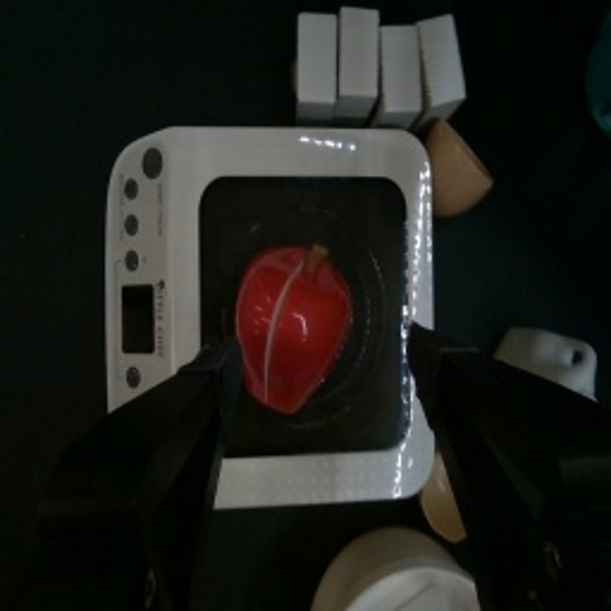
Is the point at x=578, y=163 less than 110 mm out from the lens? True or false?
false
For this image, determine the depth of the white kitchen scale at pixel x=168, y=287. Report lengths in millimetres. Roughly is fine. Reply in plain English.
The scene depth at the white kitchen scale at pixel x=168, y=287 is 192 mm.
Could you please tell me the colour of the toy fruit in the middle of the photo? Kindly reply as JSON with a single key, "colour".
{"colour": "red"}
I'd like the distance from the camera to the point at x=478, y=75. Report lengths in millimetres. Roughly is fine. Reply in plain English.
The camera sees the point at x=478, y=75 at a depth of 252 mm.
How far does the camera sit from the red fruit at pixel x=292, y=323 in millimetres? Roughly is fine. Reply in plain English.
The red fruit at pixel x=292, y=323 appears at a camera distance of 167 mm.
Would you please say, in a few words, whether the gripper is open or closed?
The gripper is open.
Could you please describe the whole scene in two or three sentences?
A gripper's dark fingers reach in from the bottom of the view, on either side of a shiny toy fruit resting on a white appliance with a dark panel, round buttons and a small display. Four white blocks stand in a row near the top, and a few rounded tan and pale objects lie around the appliance. The background is very dark.
